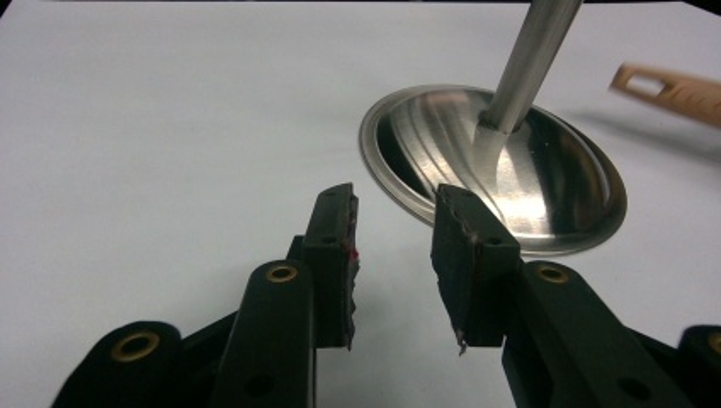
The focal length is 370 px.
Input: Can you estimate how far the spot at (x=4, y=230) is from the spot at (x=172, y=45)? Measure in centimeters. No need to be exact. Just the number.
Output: 17
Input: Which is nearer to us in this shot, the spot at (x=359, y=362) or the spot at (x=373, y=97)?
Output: spot at (x=359, y=362)
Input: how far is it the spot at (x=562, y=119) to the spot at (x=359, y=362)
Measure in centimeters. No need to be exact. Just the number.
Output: 22
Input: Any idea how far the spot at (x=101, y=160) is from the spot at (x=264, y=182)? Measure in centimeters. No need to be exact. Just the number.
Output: 8
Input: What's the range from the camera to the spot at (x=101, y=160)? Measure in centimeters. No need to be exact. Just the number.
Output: 17
